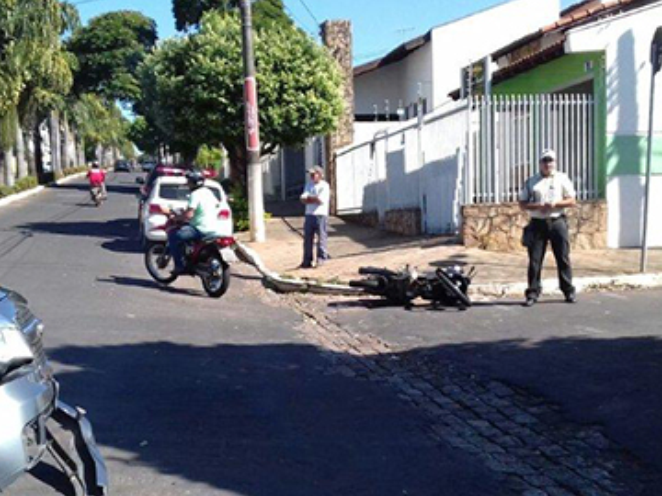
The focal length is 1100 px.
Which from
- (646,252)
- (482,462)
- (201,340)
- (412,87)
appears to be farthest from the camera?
(412,87)

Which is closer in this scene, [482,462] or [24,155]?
[482,462]

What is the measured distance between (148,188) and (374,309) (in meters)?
10.6

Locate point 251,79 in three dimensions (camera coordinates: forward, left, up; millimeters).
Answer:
(21694, 1560, 3272)

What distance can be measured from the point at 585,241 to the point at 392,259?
3317mm

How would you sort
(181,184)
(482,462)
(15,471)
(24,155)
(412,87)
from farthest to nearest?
(24,155)
(412,87)
(181,184)
(482,462)
(15,471)

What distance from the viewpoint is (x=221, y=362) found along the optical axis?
380 inches

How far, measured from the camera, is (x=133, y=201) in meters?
44.3

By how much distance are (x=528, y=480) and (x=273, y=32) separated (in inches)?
865

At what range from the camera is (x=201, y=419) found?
7.38m

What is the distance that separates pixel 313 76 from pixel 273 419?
18.6 meters

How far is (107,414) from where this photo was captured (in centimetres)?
748

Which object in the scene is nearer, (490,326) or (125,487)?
(125,487)

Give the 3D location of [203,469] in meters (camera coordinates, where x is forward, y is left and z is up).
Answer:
(6.15, 0.72, -1.25)

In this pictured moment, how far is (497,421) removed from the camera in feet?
25.1

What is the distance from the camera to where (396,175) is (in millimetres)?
22580

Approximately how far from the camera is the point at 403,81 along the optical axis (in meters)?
36.2

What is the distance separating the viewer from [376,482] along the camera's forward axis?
5980 mm

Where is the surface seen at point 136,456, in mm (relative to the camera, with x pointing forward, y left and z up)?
(6403, 1142, -1228)

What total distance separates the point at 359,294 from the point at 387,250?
3866 mm

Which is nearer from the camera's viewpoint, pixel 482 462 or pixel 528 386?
pixel 482 462

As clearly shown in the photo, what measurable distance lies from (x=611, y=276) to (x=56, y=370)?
8489mm

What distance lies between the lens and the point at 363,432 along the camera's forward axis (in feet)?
23.5
